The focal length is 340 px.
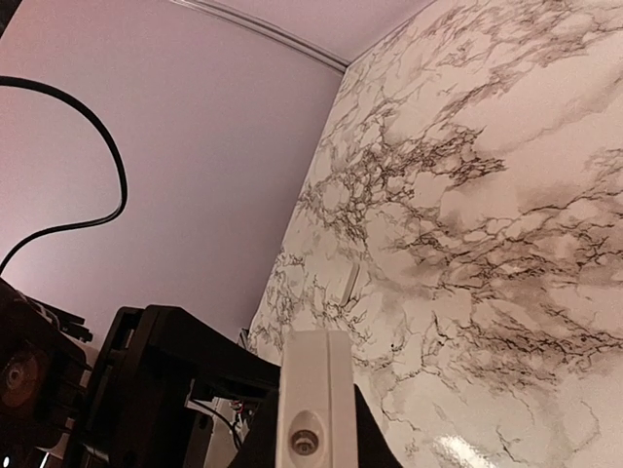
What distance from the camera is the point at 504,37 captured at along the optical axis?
26.2 cm

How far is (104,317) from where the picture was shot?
0.702m

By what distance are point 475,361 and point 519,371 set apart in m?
0.038

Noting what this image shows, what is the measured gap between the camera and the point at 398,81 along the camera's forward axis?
467 millimetres

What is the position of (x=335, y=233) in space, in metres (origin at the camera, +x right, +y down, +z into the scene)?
(0.047, 0.003, 0.500)

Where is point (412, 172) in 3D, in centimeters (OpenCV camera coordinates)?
(12.2, -6.7, 36.2)

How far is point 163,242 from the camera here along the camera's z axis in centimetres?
73.5

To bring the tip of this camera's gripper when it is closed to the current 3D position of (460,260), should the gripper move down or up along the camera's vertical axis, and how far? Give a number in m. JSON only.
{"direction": "up", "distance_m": 0.028}

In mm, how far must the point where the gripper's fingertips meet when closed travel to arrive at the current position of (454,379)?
171

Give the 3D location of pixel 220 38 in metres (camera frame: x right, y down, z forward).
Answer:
(-0.210, -0.485, 0.732)

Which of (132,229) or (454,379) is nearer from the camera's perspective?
(454,379)

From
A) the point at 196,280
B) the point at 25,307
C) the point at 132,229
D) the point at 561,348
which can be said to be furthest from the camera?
the point at 196,280

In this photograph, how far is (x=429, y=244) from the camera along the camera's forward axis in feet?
0.972

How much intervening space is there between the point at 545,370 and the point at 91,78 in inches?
36.93

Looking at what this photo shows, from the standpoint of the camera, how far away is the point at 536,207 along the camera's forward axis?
196 millimetres

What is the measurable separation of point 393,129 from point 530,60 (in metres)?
0.225

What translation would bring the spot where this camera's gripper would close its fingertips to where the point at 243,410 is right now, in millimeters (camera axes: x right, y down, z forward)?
(-116, 287, 473)

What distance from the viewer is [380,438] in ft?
0.212

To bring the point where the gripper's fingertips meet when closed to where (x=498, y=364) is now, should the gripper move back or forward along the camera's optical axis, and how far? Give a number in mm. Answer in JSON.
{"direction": "forward", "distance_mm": 90}

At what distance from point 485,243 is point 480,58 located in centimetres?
21.3

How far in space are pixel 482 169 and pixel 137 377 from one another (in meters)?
0.287

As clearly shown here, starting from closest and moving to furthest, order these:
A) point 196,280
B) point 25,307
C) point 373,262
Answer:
point 25,307
point 373,262
point 196,280

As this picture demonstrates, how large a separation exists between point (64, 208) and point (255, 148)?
1.603 feet

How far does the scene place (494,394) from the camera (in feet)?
0.582

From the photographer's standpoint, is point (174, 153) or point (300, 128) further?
point (300, 128)

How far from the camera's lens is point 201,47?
0.719m
